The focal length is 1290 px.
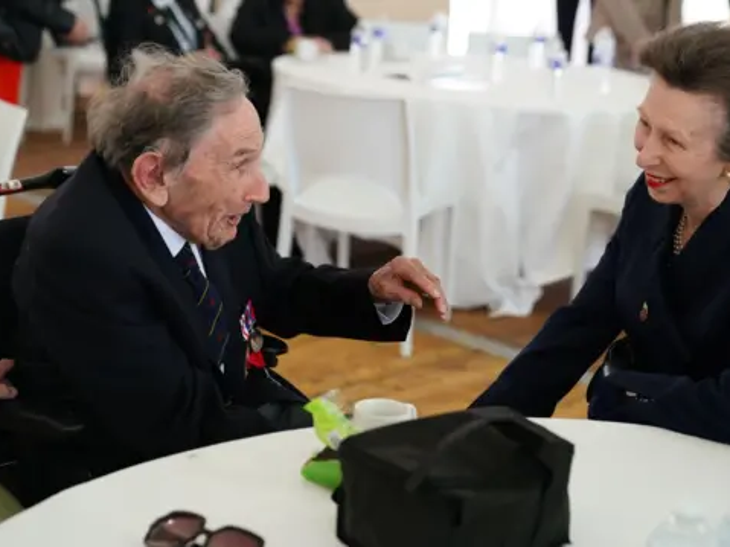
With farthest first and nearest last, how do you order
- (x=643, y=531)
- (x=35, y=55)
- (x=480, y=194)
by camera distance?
(x=35, y=55) → (x=480, y=194) → (x=643, y=531)

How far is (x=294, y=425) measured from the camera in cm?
200

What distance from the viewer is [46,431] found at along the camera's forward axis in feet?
5.97

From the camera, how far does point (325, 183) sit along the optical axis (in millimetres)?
3955

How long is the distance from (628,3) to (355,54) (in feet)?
5.99

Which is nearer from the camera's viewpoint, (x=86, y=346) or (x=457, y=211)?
(x=86, y=346)

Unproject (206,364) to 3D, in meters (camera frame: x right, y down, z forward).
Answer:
(-0.23, 0.14, 1.92)

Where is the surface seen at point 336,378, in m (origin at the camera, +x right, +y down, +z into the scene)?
(-0.08, 0.31, 3.76)

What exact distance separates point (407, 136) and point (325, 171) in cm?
33

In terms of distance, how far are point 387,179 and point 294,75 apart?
0.88 m

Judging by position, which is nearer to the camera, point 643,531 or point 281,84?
point 643,531

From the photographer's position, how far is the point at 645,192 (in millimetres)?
2025

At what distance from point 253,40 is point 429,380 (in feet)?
7.37

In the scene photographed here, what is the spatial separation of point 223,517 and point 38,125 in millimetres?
6441

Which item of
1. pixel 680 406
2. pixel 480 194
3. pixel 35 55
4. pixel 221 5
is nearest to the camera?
pixel 680 406

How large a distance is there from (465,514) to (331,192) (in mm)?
2779

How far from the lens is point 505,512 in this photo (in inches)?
48.2

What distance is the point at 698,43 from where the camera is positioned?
5.92ft

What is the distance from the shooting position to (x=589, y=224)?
416 centimetres

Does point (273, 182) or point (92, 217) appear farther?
point (273, 182)

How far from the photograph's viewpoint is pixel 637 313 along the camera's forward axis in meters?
1.94

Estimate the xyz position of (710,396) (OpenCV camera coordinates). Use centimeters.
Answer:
(45, 16, 165)

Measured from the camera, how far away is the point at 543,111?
4032mm
